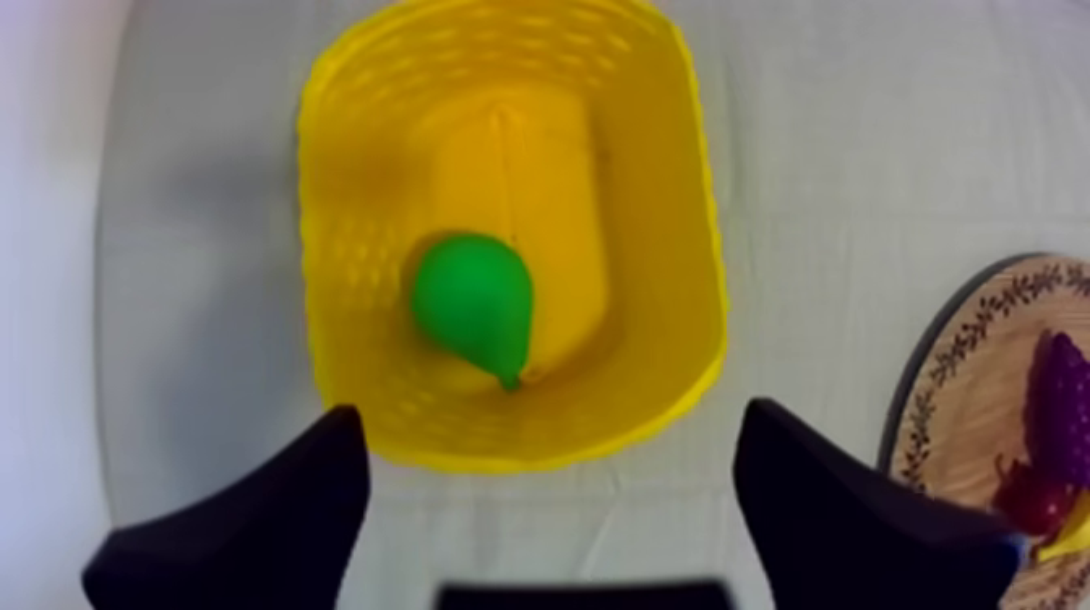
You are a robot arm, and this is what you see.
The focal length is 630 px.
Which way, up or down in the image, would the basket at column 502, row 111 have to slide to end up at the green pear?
down
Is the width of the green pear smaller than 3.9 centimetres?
no
